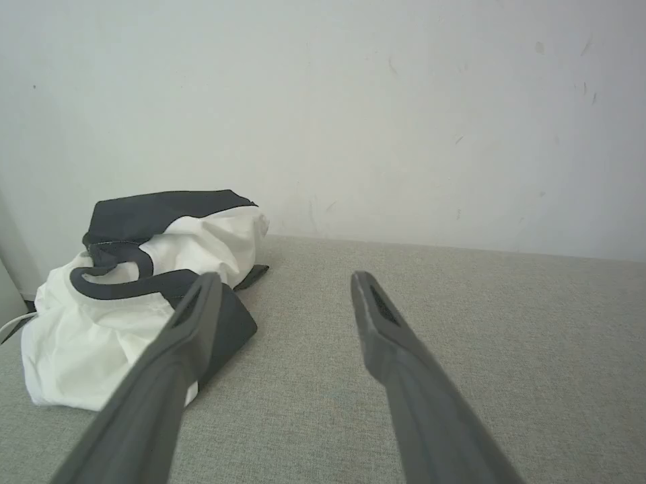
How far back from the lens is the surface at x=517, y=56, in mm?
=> about 478 mm
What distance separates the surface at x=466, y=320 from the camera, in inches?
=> about 12.6 in
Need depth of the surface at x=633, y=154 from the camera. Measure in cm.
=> about 53.0 cm
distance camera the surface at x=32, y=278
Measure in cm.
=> about 83.0 cm
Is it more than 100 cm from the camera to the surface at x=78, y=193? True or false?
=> false
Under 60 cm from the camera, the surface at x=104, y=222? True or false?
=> true
